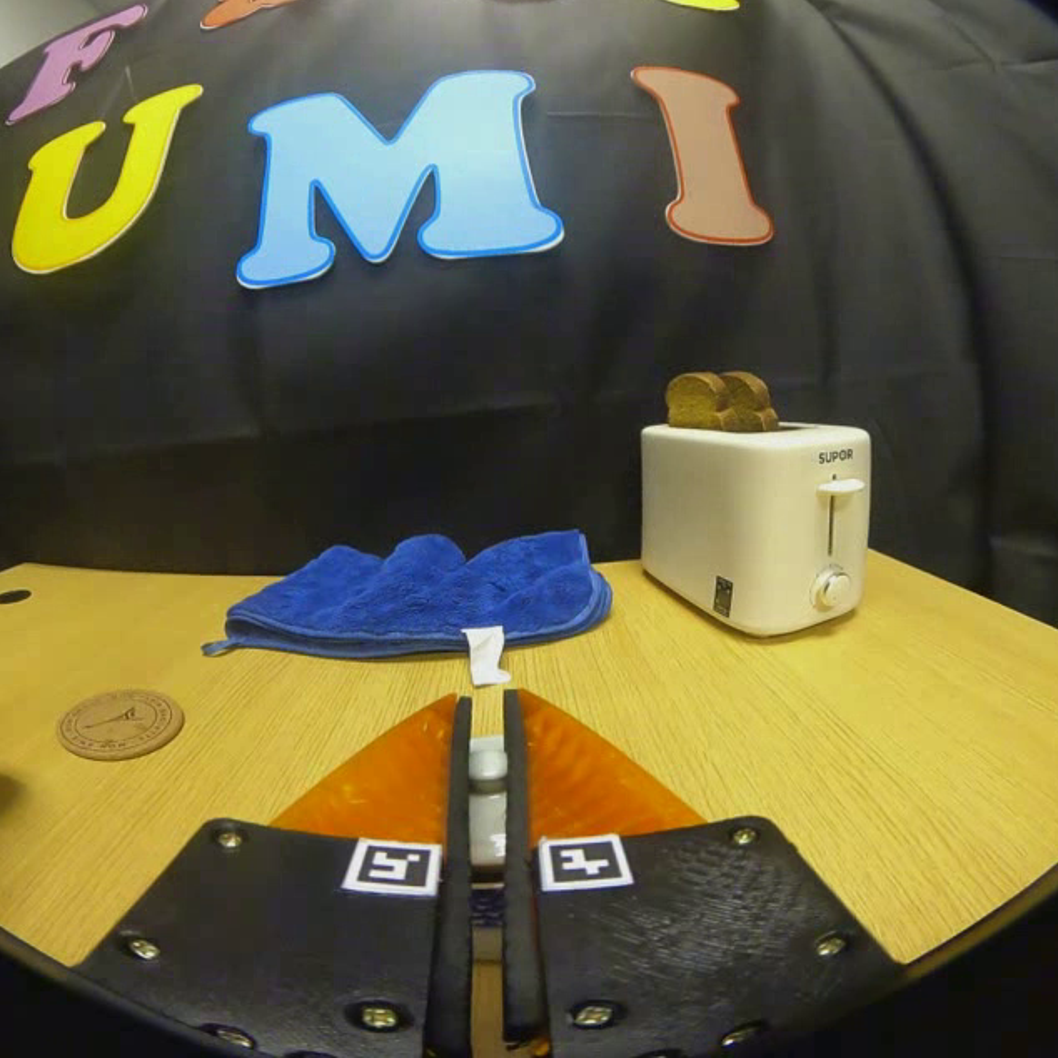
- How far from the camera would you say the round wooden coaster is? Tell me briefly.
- Maybe 24.7 cm.
